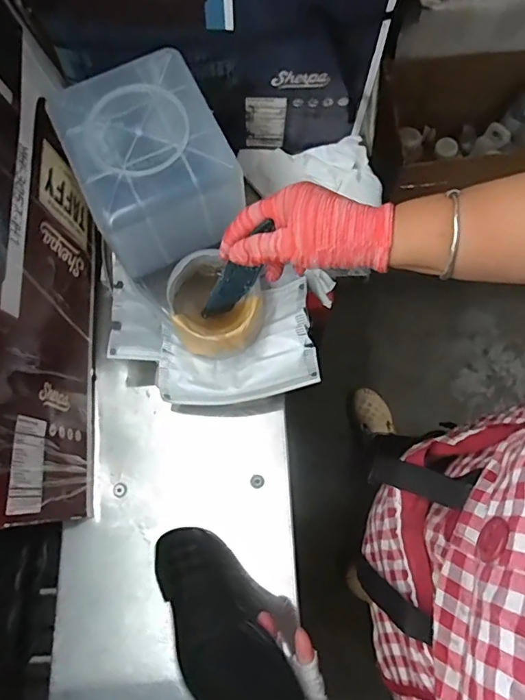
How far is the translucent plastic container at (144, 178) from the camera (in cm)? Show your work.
Opposite edges: (113, 69), (192, 252)
Actual size ~ 19.6 cm
Size in the image = sqrt((192 - 113)**2 + (252 - 69)**2) = 199 px
Focal length ~ 490 px
Distance = focal length * actual size / size in the image = 490 * 19.6 / 199 = 48.3 cm
